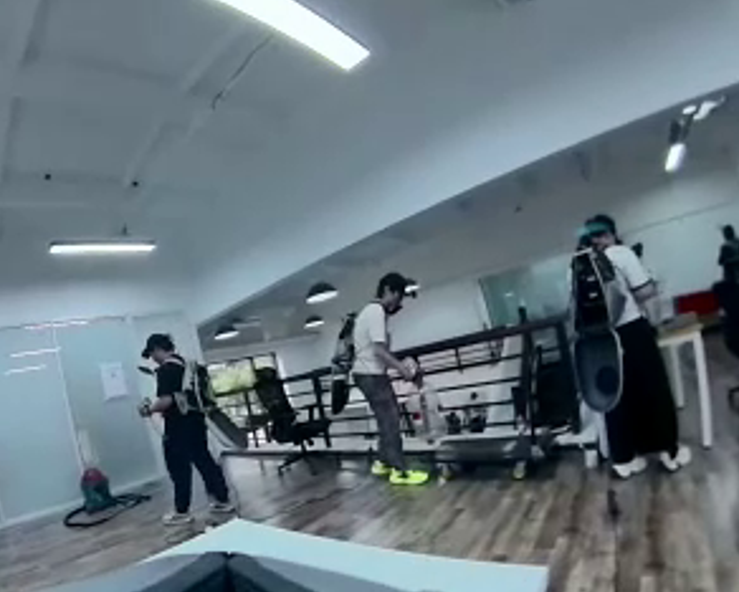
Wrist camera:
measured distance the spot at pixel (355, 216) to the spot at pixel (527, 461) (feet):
8.1
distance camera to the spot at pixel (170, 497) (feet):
10.1
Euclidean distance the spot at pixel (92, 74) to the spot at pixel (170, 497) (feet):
12.9
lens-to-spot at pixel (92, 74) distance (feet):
7.7
